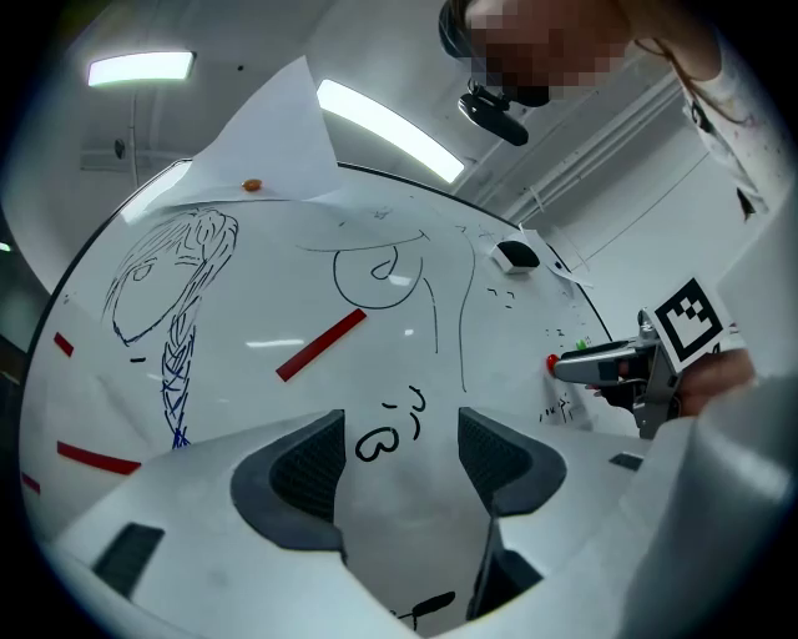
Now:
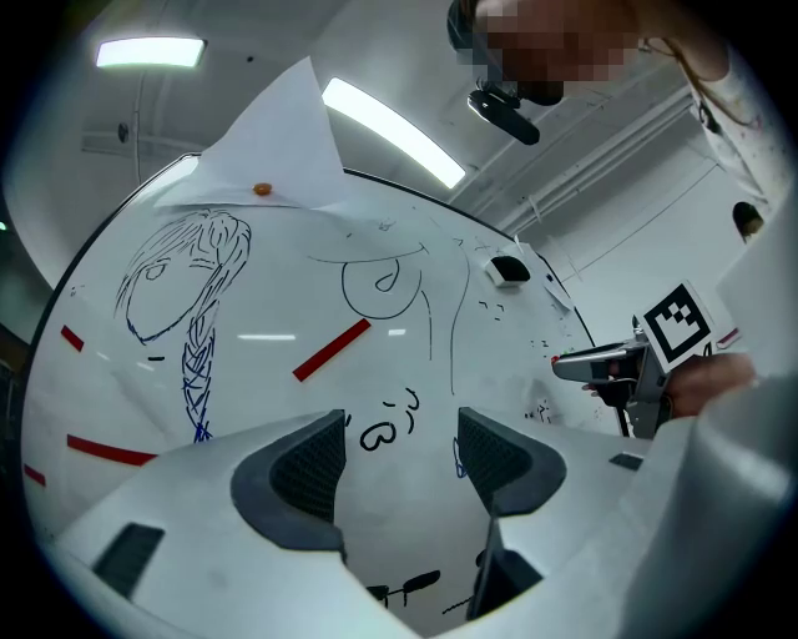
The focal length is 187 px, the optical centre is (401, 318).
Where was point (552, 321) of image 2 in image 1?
[566, 309]
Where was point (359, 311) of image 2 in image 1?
[353, 301]
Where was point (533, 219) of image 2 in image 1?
[535, 209]
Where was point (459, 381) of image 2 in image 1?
[470, 376]
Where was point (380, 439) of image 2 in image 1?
[380, 448]
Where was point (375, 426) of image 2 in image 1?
[374, 431]
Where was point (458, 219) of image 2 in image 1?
[460, 207]
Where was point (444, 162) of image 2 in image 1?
[443, 158]
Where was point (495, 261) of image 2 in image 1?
[502, 246]
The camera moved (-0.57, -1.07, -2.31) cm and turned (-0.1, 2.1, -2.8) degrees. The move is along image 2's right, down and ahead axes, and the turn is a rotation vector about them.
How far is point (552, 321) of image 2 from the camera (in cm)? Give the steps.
Same point in image 1: (566, 309)
Lens distortion: too large to triangulate
Depth by eye ~ 37.7 cm
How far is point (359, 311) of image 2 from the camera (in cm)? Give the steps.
Same point in image 1: (353, 301)
Lens distortion: small
Without the rotation = (353, 301) rotated by (0.1, -2.1, 2.8) degrees = (347, 298)
Parallax in y = 298 - 311 = -13 px
Pixels from centre = 298 - 318 = -20 px
Depth = (focal length * move down - pixels from centre * move ahead) / parallax = (187 * (-1.07) - (-20) * (-2.31)) / (-13) = (-200.09 - 46.2) / (-13) = -246.29 / (-13) = 18.9 cm
